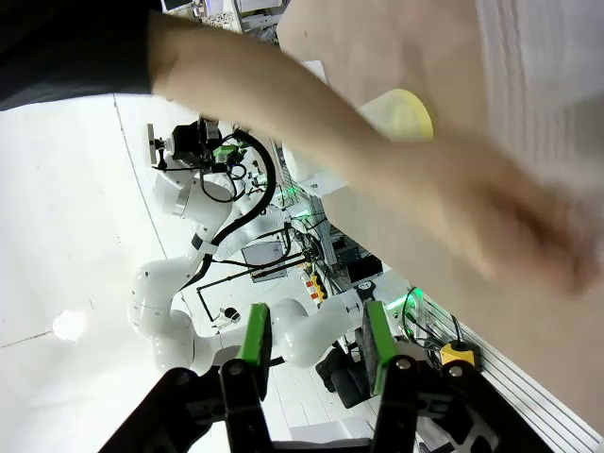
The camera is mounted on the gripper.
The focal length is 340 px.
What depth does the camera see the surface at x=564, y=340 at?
24.8 centimeters

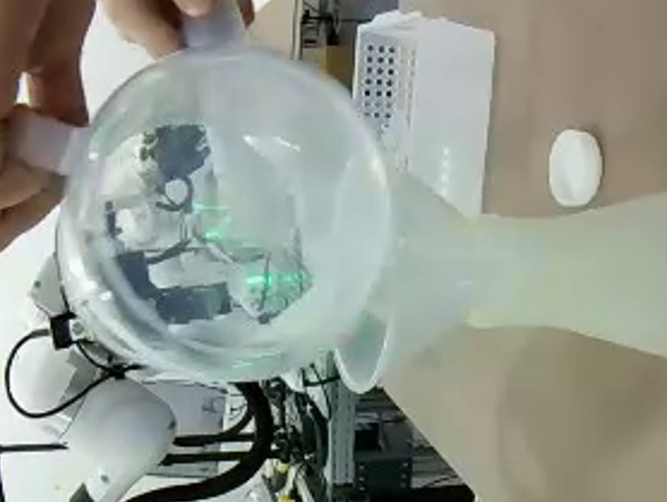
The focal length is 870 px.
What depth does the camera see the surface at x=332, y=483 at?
204.4 centimeters

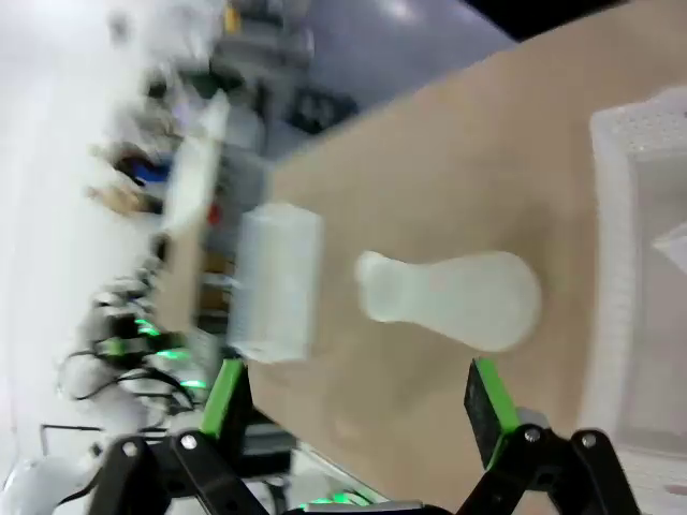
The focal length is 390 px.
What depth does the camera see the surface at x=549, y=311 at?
34.0 centimeters

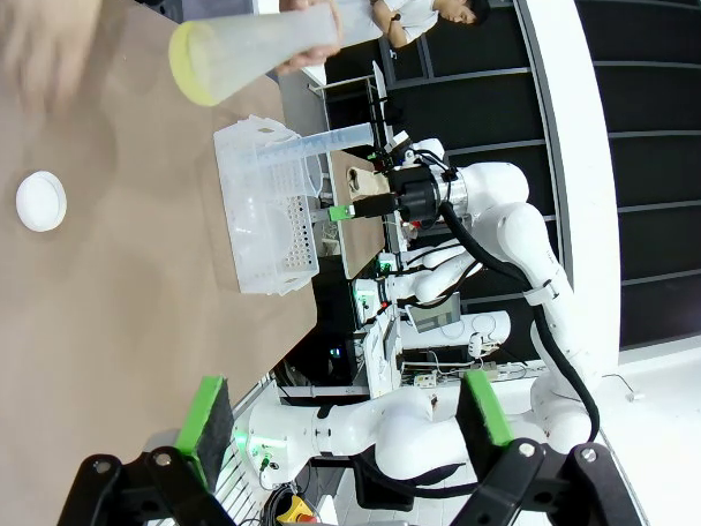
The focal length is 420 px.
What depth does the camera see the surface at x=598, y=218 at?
395.4 centimeters

